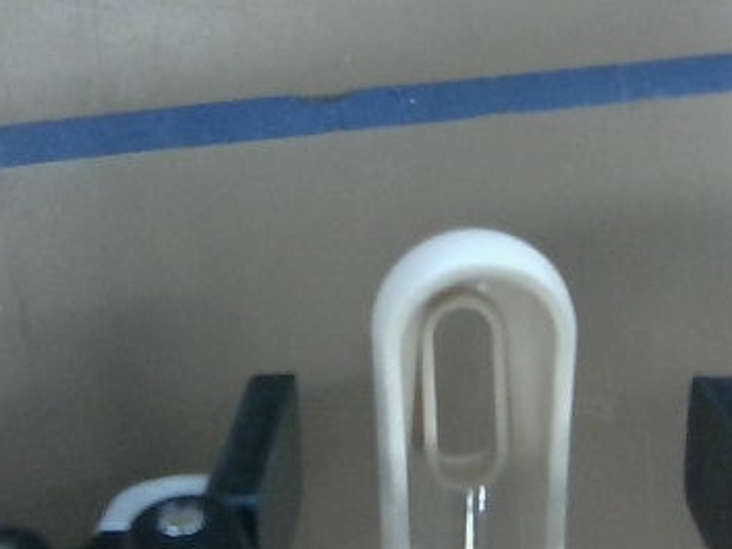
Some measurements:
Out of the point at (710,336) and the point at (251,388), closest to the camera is the point at (251,388).
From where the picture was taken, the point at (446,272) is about 22.0 cm away.
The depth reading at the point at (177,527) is 10.7 cm.
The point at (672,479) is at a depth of 24.2 cm.
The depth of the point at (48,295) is 23.2 cm.
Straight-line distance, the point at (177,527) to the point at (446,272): 12.2 cm.
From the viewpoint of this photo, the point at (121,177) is 22.9 cm away.
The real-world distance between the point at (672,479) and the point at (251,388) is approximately 13.9 cm.
